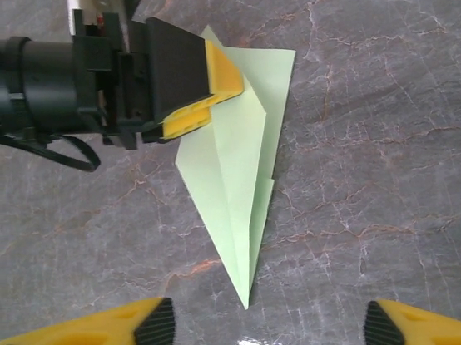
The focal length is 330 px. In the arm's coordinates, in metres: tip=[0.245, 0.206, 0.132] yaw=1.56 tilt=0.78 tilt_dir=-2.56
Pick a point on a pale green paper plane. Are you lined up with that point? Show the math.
Pale green paper plane: at (225, 158)
Spot straight below the gripper: (364, 279)
Error right in the image ≈ -0.094 m
Error up in the image ≈ 0.084 m
Image right, in the arm's axes = (cos(yaw), sin(yaw)) = (cos(1.56), sin(1.56)) = (0.011, 1.000)
Image up, in the arm's axes = (-sin(yaw), cos(yaw)) = (-1.000, 0.011)
Move = error right × image right + error up × image up = -0.094 × (0.011, 1.000) + 0.084 × (-1.000, 0.011) = (-0.085, -0.093) m
Goal = tip + move = (0.245, 0.206) + (-0.085, -0.093) = (0.160, 0.113) m
Distance to move = √((-0.085)² + (-0.093)²) = 0.126 m
Lined up (within 0.02 m)? 0.126 ≥ 0.02, so no
